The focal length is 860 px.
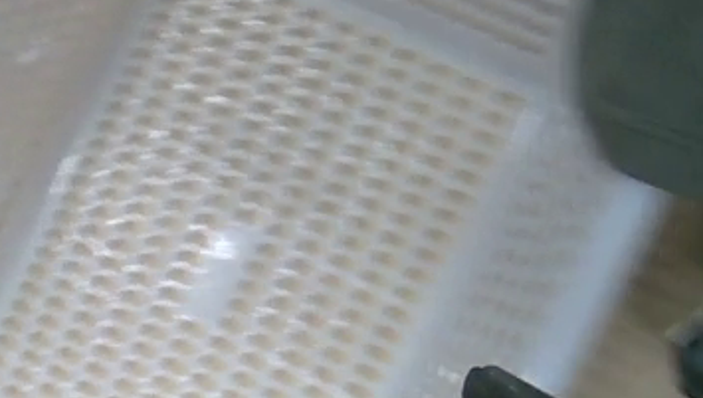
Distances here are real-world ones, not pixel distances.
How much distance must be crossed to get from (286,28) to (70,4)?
99 mm

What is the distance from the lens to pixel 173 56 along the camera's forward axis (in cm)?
40.9

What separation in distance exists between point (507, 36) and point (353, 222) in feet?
0.332

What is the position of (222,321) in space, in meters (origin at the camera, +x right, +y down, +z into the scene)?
(-0.060, 0.056, 0.388)

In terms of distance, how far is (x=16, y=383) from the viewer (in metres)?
0.386

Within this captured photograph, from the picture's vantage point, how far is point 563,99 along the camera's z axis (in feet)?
1.293

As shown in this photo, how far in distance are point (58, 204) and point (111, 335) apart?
2.69 inches

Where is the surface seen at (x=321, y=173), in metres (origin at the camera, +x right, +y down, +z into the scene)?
(-0.015, -0.011, 0.397)

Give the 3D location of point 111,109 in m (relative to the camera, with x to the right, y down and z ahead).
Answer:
(-0.115, -0.043, 0.406)

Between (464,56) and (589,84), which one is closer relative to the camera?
(589,84)

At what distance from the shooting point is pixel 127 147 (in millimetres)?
403

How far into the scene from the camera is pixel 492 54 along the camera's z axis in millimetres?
398

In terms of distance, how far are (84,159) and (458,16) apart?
0.181 m

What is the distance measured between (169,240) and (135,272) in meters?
0.022

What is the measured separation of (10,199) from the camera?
38.9cm

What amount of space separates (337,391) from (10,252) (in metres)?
0.170

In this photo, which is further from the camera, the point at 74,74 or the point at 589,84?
the point at 74,74

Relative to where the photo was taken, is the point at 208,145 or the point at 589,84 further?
the point at 208,145

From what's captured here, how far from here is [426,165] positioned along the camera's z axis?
1.300ft

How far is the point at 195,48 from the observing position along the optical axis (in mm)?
409

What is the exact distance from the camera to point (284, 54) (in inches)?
16.04
